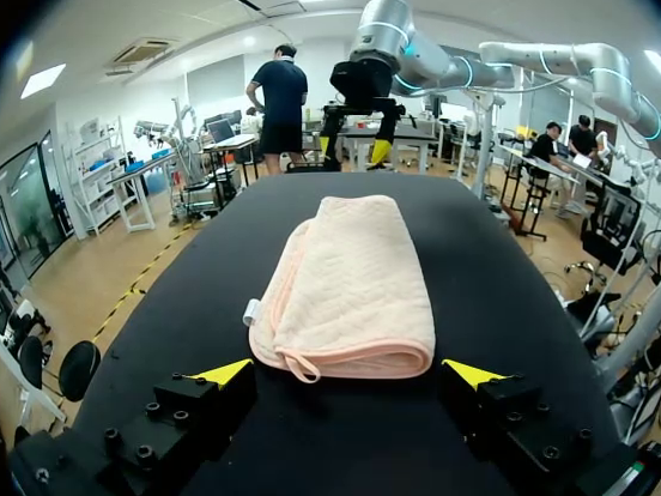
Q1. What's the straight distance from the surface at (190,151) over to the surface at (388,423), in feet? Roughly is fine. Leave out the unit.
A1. 10

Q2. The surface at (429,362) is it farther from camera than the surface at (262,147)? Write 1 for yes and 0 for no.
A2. 0

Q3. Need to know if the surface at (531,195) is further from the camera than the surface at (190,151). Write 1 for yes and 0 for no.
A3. 0

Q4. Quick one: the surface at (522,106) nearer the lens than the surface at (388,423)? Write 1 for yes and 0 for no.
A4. 0

